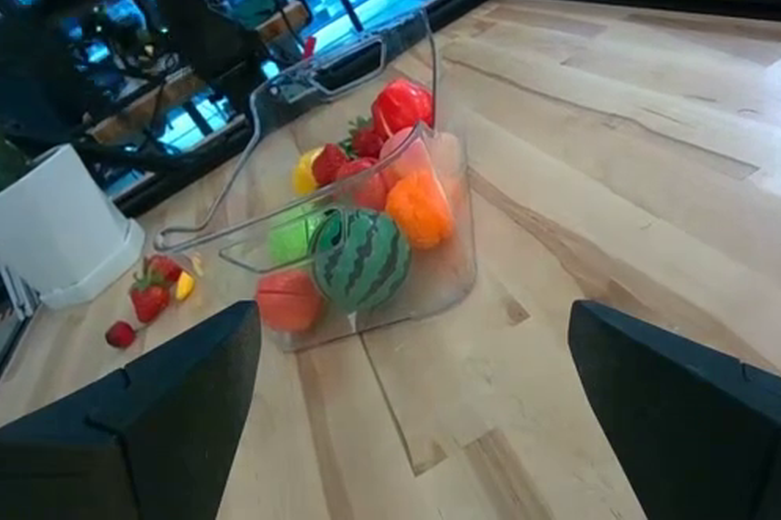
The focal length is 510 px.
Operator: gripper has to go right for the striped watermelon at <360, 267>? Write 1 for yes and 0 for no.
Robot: 0
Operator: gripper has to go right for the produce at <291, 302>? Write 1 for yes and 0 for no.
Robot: 0
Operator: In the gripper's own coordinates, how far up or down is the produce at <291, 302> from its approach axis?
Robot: Down by 93mm.
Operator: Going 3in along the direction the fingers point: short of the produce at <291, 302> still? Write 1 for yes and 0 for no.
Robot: 1
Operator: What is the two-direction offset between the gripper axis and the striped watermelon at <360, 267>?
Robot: Left by 23mm; down by 61mm.
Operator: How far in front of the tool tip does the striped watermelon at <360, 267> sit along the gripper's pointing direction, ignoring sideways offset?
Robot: 167mm.
